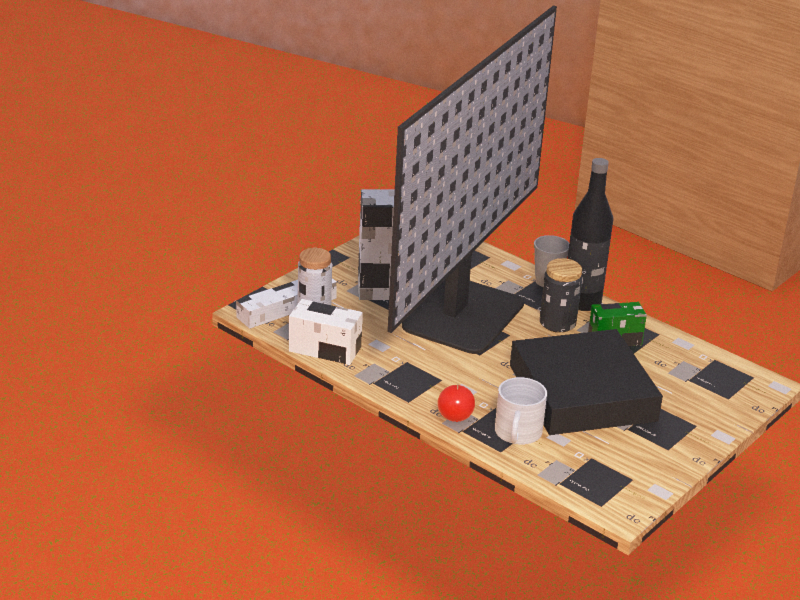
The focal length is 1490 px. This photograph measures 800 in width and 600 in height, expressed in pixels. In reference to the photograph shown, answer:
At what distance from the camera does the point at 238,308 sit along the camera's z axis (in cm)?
276.2

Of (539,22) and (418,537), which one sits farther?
(418,537)

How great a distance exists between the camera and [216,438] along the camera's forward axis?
3926 mm

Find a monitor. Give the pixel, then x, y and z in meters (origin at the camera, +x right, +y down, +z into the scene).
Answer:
[467, 190], at (0.119, -0.194, 2.636)

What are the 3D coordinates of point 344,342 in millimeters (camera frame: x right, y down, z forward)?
(-98, 75, 2643)

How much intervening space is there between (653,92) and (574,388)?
234.6 cm

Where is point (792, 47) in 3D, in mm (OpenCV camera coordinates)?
(1135, -730, 4311)

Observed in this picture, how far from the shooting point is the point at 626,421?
2545mm

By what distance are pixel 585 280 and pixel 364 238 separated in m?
0.426

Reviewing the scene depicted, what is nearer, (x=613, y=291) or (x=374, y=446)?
(x=374, y=446)

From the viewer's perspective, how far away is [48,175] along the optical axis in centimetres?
512.0

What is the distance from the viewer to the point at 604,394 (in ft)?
8.302

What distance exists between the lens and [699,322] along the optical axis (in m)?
4.516

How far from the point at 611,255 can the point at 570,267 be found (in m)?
2.125

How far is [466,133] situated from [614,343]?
1.527 ft

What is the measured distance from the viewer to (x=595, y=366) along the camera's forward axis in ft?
8.531

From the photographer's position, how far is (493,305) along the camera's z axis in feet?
9.314

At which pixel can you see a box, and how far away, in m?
[325, 331], 2.644 m

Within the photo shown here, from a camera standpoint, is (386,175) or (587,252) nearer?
(587,252)
